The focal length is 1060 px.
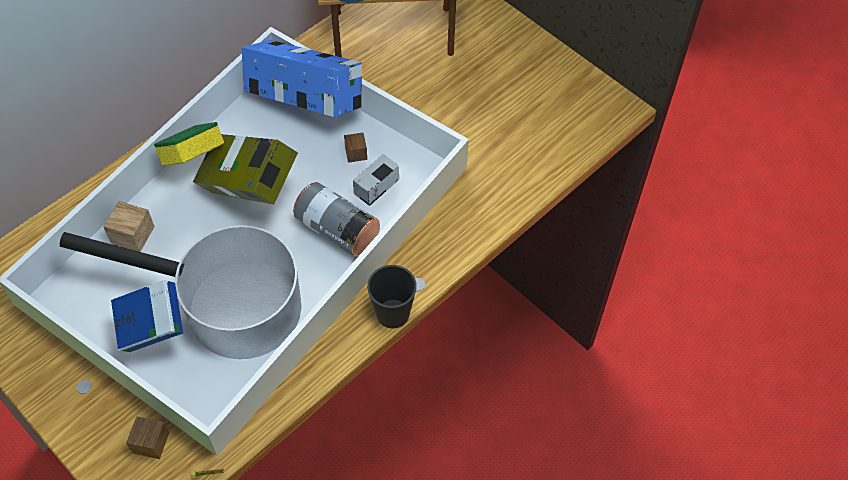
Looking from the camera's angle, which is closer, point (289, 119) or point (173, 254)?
point (173, 254)

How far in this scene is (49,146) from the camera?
1.770m

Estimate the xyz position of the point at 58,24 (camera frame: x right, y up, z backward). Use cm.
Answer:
(-55.9, 33.0, -161.6)

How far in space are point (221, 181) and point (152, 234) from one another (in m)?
0.146

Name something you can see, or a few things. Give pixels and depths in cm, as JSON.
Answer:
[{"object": "cube", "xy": [147, 437], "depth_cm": 141.2}, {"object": "sponge", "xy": [189, 144], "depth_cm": 157.6}]

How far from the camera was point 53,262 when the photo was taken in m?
1.575

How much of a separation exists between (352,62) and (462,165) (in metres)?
0.236

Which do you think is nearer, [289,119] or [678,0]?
[678,0]

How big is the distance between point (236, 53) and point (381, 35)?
0.991ft

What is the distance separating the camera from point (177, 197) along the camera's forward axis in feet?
5.454

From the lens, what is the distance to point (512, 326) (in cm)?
255.1

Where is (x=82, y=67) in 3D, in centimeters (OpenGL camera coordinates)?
(-55.3, 27.9, -171.0)

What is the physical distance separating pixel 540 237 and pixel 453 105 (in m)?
0.652

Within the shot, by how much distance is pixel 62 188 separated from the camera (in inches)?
73.24

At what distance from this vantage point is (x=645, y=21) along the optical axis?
165.2 centimetres

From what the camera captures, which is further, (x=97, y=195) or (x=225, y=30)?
(x=225, y=30)

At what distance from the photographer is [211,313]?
1.549 m

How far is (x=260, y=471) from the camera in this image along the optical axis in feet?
7.721
